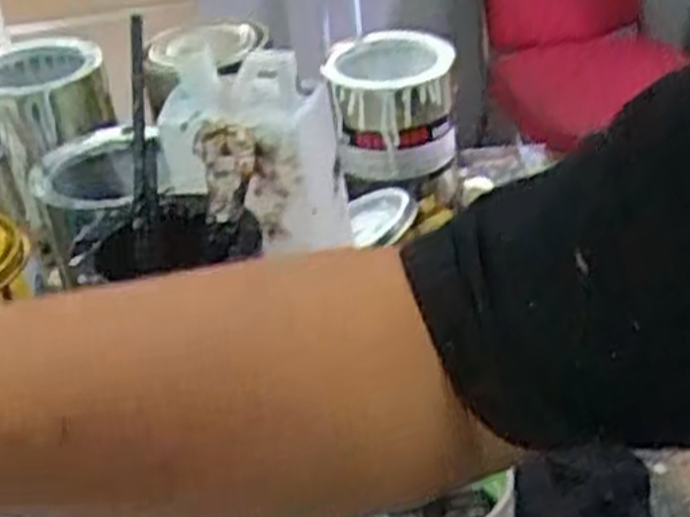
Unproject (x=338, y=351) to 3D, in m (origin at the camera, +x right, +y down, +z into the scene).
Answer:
(-0.002, 0.029, 0.308)

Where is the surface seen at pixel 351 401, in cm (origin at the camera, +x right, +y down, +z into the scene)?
(0.2, 4.4, 30.2)

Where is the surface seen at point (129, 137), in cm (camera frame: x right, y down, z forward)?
(-15.1, -8.5, 69.4)

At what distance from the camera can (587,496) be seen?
0.55 meters

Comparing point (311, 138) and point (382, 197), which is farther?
point (382, 197)

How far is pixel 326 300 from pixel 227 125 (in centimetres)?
26.4

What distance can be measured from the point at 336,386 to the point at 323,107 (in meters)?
0.33

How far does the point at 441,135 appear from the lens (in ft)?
2.68

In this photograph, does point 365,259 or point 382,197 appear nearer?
point 365,259

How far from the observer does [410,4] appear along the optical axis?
2336 millimetres

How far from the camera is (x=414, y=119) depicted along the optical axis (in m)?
0.80

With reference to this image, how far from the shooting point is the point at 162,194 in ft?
1.99

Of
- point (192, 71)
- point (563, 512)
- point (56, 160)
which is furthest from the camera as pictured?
point (56, 160)

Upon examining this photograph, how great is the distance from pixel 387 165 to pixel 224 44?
0.545 feet

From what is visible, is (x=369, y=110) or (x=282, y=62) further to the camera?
(x=369, y=110)

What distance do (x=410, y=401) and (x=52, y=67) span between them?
2.077 feet

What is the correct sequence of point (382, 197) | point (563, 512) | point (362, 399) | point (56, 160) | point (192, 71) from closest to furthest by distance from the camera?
point (362, 399)
point (563, 512)
point (192, 71)
point (56, 160)
point (382, 197)

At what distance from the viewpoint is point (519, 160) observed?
0.94 m

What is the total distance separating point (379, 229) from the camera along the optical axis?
77.0 cm

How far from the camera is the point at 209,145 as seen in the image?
559 mm

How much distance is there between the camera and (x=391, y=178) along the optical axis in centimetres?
80.0

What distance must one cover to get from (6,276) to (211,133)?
139 mm

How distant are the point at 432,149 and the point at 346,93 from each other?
0.281 ft
